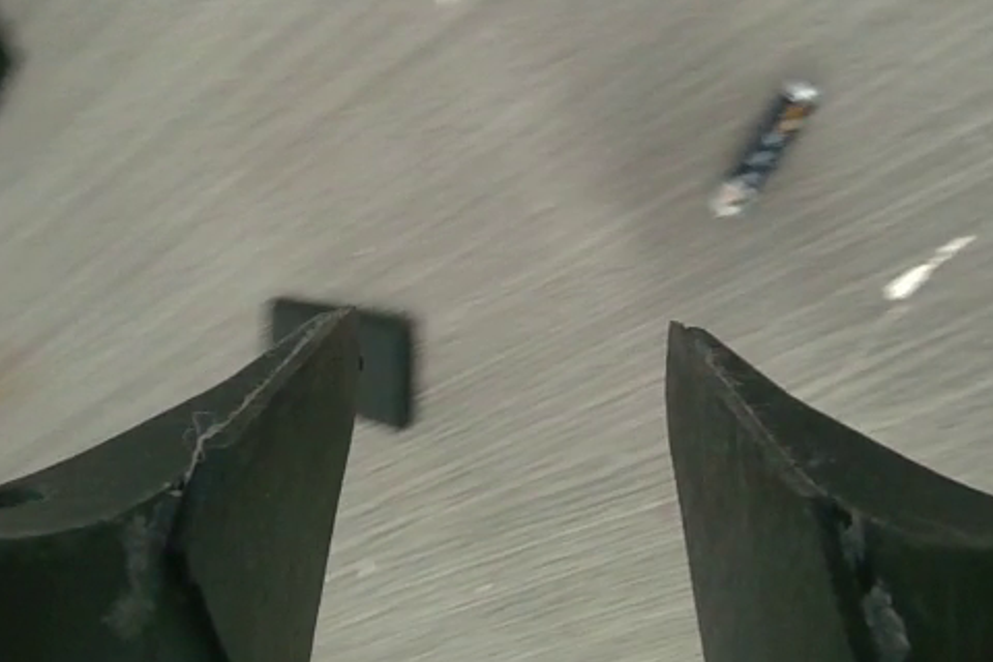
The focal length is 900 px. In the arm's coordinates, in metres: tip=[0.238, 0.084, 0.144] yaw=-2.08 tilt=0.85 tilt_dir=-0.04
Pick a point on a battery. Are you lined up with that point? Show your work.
Battery: pixel (793, 106)
Spot straight below the gripper: (716, 243)
Offset right in the image ~ 0.021 m
Offset up in the image ~ 0.040 m
Image right, in the arm's axes = (cos(yaw), sin(yaw)) = (cos(-2.08), sin(-2.08)) = (-0.487, -0.873)
Image up, in the arm's axes = (-sin(yaw), cos(yaw)) = (0.873, -0.487)
Move = offset right * image right + offset up * image up = 0.021 * (-0.487, -0.873) + 0.040 * (0.873, -0.487) = (0.025, -0.038) m
New position = tip + move = (0.238, 0.084) + (0.025, -0.038) = (0.263, 0.046) m
Distance to move = sqrt(0.025**2 + (-0.038)**2) = 0.045 m
Lined up (within 0.02 m)? 0.045 >= 0.02, so no
